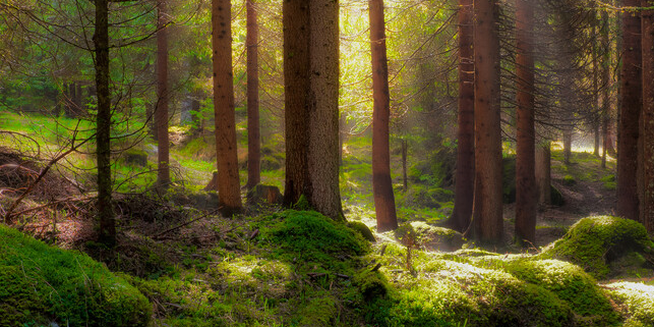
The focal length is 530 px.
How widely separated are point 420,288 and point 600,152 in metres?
45.8

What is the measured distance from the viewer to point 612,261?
890 centimetres

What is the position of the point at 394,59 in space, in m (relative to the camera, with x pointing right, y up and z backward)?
(2.09, 3.20, -16.20)

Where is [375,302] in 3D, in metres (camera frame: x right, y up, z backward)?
(0.50, -1.38, -5.40)

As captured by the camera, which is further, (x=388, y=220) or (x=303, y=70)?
(x=388, y=220)

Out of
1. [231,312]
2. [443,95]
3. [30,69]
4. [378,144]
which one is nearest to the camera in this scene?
[231,312]

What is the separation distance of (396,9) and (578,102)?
7.96 meters

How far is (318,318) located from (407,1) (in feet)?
43.2

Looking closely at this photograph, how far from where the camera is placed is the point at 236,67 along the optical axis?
1774 cm

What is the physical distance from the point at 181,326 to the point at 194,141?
84.6 ft

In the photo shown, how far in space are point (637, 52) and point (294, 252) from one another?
11.6 metres

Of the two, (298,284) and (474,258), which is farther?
(474,258)

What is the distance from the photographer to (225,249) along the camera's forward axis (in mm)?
6284

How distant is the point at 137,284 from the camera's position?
4.68 metres

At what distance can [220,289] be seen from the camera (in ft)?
17.3

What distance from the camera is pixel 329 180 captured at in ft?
25.5

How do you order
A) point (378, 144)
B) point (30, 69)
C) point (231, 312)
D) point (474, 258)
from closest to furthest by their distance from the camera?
1. point (231, 312)
2. point (474, 258)
3. point (30, 69)
4. point (378, 144)

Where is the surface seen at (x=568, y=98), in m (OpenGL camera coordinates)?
(9.01, 2.42, -19.06)

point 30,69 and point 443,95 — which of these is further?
point 443,95

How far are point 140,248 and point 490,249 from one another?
1023cm

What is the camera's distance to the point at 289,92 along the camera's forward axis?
7.80m

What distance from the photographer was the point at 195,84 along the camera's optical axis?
19523mm

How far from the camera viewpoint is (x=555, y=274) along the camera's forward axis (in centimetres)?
613
